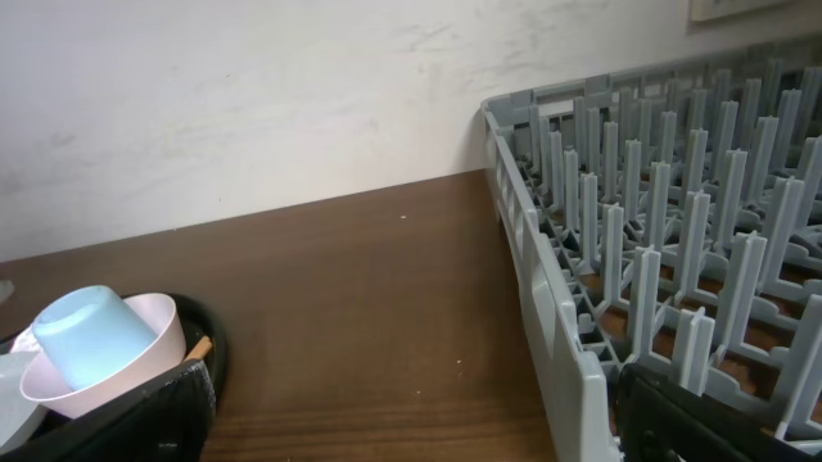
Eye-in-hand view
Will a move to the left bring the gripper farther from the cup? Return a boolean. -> false
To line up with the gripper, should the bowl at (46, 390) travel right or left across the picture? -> right
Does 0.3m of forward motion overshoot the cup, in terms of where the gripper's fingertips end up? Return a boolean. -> true
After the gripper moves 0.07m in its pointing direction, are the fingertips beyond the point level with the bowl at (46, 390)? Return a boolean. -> false
